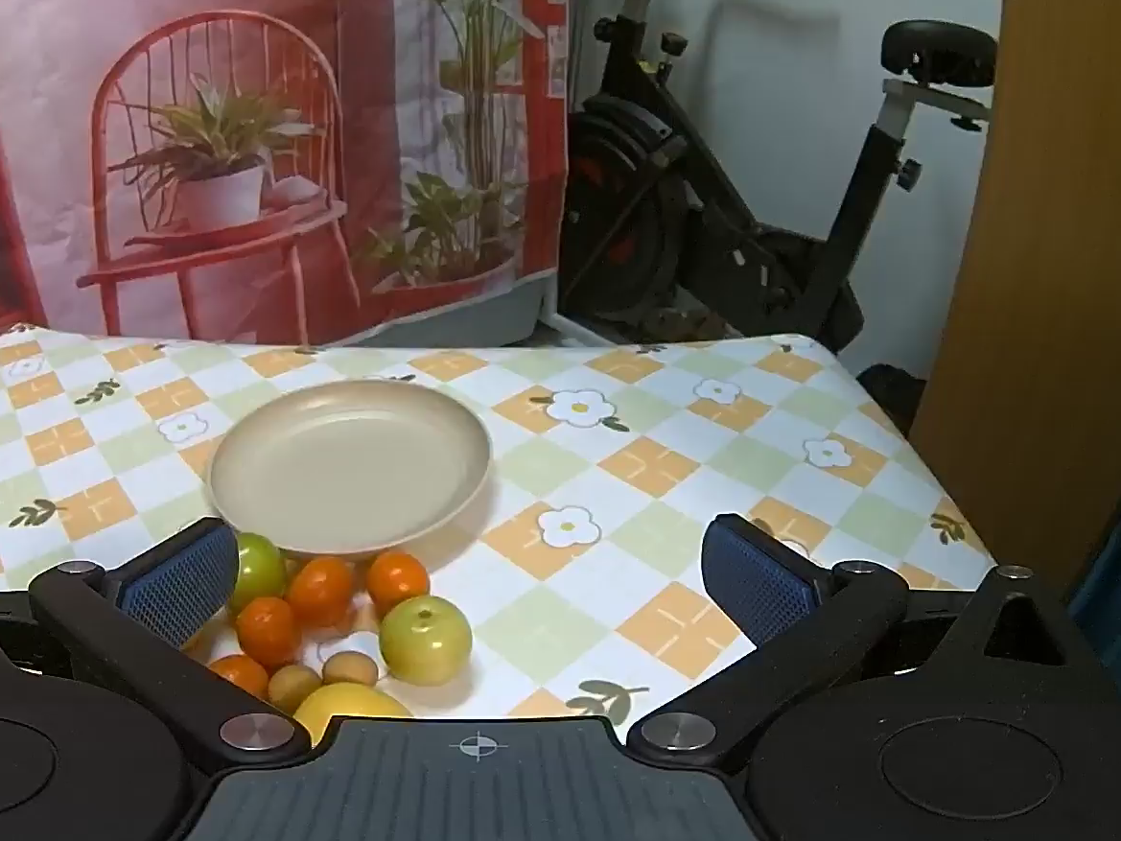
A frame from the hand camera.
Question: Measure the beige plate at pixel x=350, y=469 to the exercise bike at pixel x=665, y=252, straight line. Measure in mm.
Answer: ~1095 mm

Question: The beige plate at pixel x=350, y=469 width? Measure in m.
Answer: ~0.197 m

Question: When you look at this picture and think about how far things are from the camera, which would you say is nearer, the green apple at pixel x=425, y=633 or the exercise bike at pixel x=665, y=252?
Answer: The green apple

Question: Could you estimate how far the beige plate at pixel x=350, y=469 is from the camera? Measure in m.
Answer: ~0.505 m

